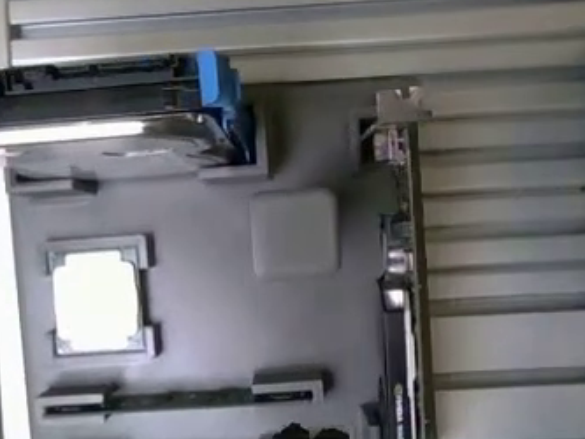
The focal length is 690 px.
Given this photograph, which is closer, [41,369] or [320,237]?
[320,237]

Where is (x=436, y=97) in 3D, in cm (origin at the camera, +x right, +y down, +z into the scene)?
(7.5, -6.3, 37.1)

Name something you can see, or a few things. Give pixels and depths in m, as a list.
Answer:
- blue-framed hard drive [65,116]: 0.214 m
- square processor [102,306]: 0.345 m

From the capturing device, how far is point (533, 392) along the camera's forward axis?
1.202ft

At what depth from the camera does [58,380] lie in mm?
356

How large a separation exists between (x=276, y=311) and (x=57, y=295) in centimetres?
11.3

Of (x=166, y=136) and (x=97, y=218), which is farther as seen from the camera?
(x=97, y=218)

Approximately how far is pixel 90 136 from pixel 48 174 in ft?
0.348

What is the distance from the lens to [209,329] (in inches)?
14.07

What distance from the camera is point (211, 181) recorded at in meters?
0.343

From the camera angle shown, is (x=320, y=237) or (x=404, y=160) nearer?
(x=320, y=237)

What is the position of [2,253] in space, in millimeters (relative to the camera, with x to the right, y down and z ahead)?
(-158, 19, 368)

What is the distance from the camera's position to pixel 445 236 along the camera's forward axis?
14.57 inches

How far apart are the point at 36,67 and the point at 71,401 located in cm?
18.8

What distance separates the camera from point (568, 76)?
0.370m

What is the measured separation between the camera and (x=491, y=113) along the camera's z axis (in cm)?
37.1

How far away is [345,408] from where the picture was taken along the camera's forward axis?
0.356 m

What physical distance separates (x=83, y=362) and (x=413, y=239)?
0.184 metres
